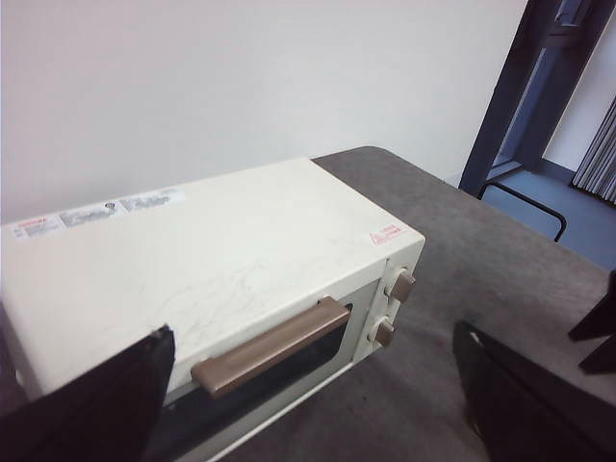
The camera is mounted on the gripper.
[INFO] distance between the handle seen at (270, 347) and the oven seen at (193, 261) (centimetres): 10.5
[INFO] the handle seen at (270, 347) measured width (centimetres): 2.5
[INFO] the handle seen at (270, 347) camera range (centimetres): 32.5
